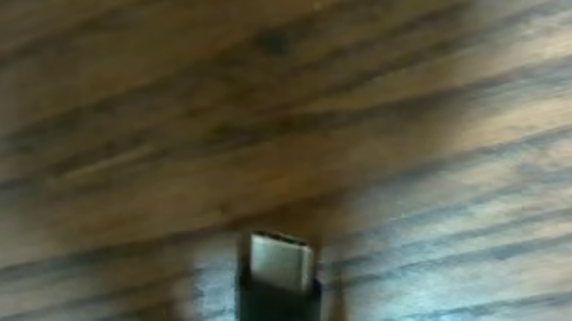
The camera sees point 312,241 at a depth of 3.4 inches.
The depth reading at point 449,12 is 2.9 inches.
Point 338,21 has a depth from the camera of 2.9 inches.
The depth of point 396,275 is 3.5 inches.
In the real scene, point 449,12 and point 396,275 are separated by 1.5 inches, point to point.
